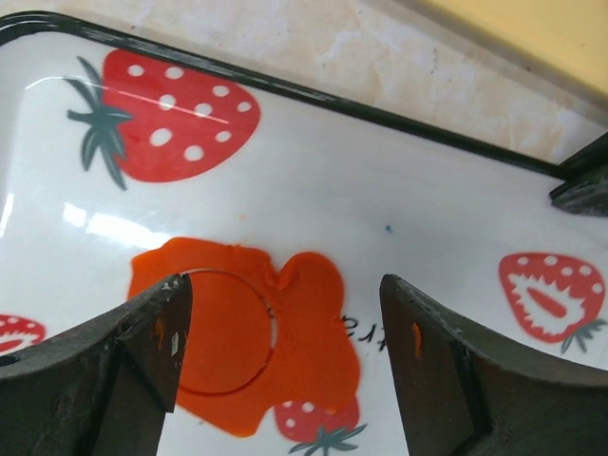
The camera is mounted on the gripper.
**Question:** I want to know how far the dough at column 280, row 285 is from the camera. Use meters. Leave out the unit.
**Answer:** 0.204

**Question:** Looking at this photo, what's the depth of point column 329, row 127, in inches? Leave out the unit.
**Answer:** 7.6

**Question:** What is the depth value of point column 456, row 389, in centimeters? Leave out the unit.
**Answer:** 8.5

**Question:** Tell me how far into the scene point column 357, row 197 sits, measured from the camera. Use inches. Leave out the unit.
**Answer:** 7.8

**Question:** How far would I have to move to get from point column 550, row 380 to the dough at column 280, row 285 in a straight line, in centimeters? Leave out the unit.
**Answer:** 15.0

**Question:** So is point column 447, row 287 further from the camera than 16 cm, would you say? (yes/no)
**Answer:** Yes

